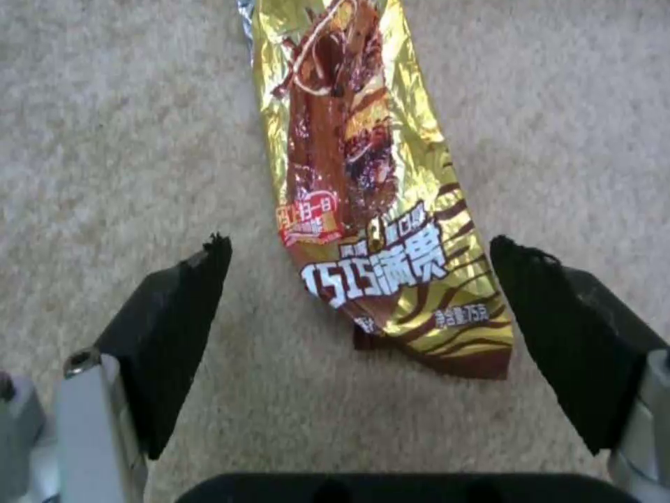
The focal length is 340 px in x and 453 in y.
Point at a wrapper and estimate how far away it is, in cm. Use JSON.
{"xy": [375, 226], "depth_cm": 13.5}
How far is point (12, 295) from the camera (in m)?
0.14
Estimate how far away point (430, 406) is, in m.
0.13
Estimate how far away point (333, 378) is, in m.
0.14
